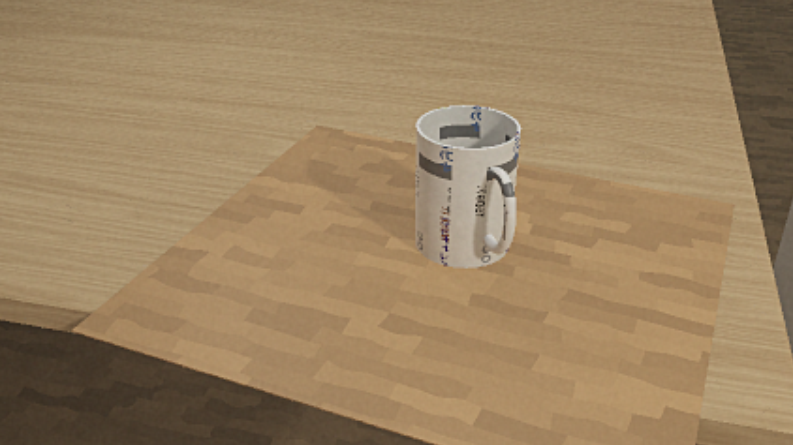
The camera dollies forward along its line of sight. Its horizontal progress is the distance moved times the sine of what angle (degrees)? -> 59
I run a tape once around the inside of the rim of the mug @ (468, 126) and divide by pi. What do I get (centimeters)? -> 8.3
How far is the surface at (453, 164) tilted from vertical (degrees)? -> 0
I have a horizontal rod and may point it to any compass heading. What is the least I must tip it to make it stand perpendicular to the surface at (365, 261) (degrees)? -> 90
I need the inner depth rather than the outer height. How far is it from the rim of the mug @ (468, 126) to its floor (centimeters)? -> 10.7
